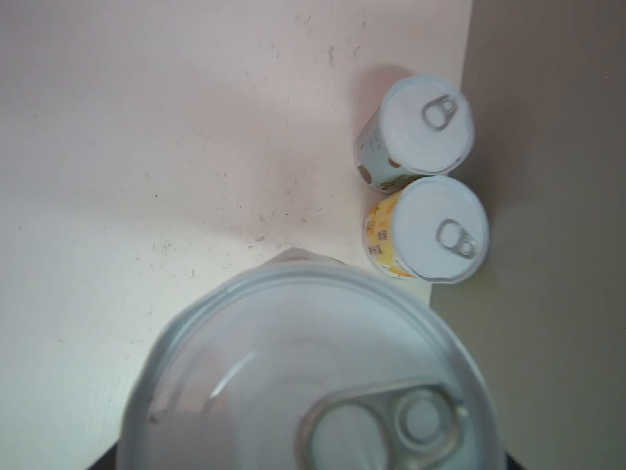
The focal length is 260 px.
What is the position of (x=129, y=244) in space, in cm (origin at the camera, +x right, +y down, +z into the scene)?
(-15.9, 0.8, 21.8)

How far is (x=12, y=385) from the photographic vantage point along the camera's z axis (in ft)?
0.637

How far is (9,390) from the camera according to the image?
0.194 metres

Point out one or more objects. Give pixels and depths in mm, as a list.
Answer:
- yellow-labelled can (431, 227): 199 mm
- pale blue can (420, 126): 205 mm
- held can (310, 366): 80 mm

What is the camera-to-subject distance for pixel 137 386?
7.4 cm

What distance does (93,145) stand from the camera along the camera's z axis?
220 millimetres

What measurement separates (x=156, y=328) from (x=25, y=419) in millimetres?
113

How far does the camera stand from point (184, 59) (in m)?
0.241

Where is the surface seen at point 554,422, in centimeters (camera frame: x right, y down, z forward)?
(12.1, 8.8, 14.1)

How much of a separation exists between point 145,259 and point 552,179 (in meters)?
0.300

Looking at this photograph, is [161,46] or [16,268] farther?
[161,46]

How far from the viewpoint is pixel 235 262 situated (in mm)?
231

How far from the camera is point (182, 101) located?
0.237 metres

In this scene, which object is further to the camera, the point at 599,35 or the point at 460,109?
the point at 460,109

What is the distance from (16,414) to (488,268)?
0.375 m

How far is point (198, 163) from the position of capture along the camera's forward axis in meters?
0.234

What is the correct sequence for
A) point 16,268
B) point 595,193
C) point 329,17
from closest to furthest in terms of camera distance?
point 595,193 → point 16,268 → point 329,17

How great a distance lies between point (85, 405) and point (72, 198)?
0.522 ft
